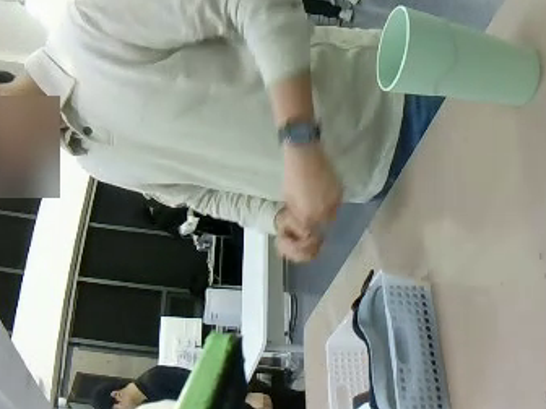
What's the grasp width for the pale green cup in millimeters? Format: JSON -> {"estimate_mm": 72}
Report the longest visible dimension of the pale green cup. Give it in millimeters. Format: JSON -> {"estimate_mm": 172}
Which is further into the scene, the white lattice basket or the pale green cup? Format: JSON -> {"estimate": "white lattice basket"}
what's the real distance the white lattice basket at (415, 359) to the pale green cup at (460, 59)
Give it in millimeters. Format: JSON -> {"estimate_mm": 377}
